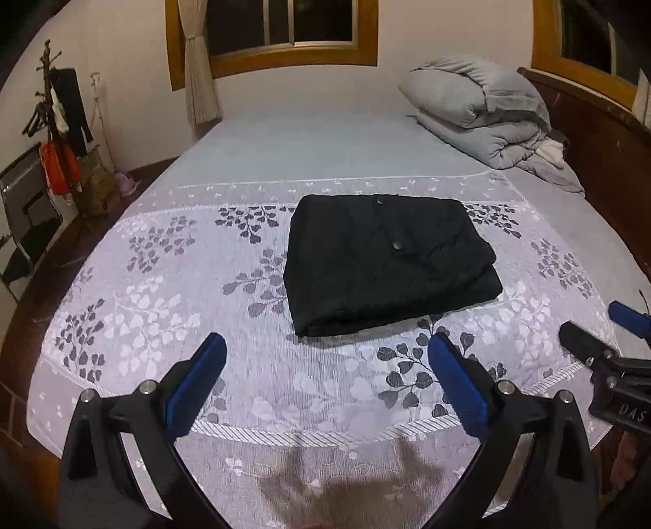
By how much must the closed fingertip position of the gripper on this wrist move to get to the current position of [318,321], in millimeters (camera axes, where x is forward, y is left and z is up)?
(149, 10, -24)

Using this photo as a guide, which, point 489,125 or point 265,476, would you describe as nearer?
point 265,476

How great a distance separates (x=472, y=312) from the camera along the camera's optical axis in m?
0.339

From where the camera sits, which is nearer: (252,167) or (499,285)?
(499,285)

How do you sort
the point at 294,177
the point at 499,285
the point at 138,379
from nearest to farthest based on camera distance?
1. the point at 138,379
2. the point at 499,285
3. the point at 294,177

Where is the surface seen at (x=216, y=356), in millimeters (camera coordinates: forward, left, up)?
(101, 50, -39)

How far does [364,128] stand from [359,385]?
45.12 inches

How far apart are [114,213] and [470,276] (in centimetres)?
242.1

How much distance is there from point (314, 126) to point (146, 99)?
1.726m

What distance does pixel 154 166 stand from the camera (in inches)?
72.54

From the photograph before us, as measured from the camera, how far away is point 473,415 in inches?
2.51

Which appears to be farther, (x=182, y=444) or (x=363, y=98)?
(x=363, y=98)

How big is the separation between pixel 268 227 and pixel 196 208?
0.238m

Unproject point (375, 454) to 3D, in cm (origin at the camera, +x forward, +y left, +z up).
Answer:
(21.7, -5.2, -20.4)

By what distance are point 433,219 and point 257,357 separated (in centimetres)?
32.9

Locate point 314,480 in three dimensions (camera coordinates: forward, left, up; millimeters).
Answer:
(198, 14, -226)

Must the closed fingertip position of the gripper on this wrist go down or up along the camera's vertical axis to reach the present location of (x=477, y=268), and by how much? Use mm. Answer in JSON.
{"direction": "up", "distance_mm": 36}

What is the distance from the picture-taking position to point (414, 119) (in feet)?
4.142

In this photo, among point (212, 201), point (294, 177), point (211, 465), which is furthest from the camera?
point (294, 177)

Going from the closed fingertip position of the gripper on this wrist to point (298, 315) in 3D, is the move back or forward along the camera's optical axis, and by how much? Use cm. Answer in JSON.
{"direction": "forward", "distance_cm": 15.9}

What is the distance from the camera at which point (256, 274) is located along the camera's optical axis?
0.410 m

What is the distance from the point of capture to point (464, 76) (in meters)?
0.772

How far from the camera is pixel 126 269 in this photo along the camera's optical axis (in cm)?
41.3

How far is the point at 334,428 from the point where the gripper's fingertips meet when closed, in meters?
0.180

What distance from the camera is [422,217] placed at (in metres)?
0.375

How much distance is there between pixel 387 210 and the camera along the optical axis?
38.0 cm

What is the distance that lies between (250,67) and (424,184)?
1.744 m
